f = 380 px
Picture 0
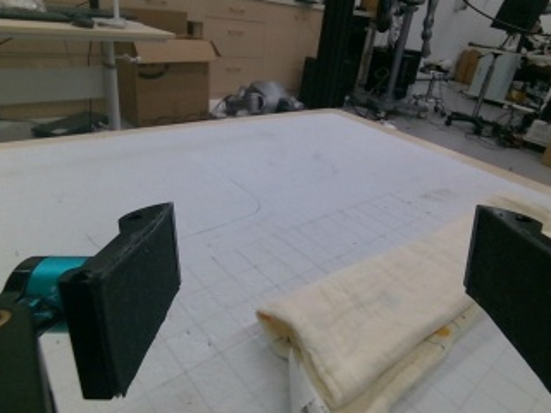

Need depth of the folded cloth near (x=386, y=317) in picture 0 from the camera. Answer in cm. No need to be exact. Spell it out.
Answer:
twenty-one centimetres
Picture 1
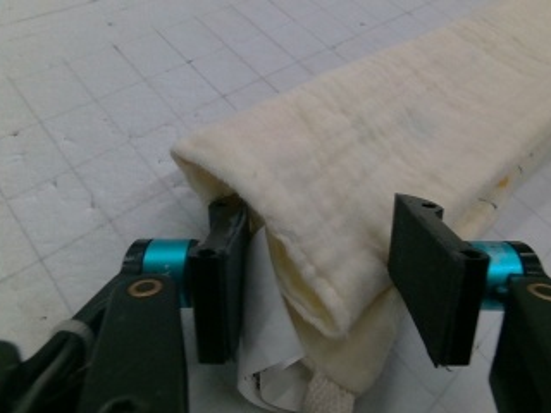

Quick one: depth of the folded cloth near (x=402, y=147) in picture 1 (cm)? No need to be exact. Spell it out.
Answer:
thirteen centimetres
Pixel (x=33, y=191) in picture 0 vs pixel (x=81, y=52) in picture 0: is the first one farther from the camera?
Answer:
no
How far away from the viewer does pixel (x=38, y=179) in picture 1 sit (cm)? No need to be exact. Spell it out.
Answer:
twelve centimetres
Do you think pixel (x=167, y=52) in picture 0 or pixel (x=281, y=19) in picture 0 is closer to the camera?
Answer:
pixel (x=167, y=52) in picture 0
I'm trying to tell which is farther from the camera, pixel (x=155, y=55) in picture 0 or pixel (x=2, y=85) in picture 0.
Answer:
pixel (x=155, y=55) in picture 0
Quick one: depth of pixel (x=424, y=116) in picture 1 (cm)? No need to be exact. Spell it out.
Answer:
thirteen centimetres
